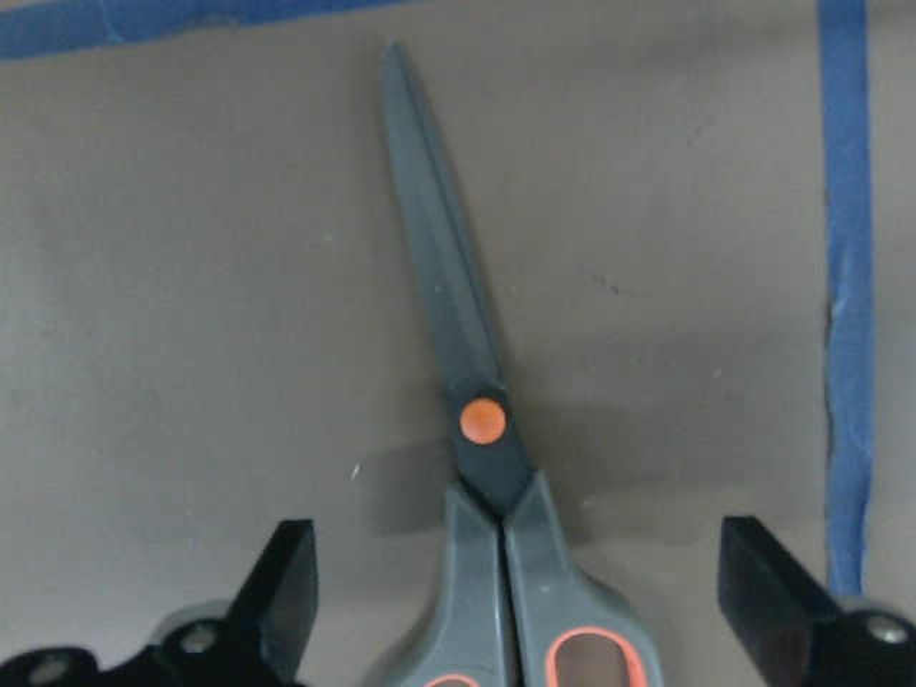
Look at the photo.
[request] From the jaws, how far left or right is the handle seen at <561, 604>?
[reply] 1.0 centimeters to the right, approximately.
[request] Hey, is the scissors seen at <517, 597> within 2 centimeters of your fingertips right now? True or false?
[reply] True.
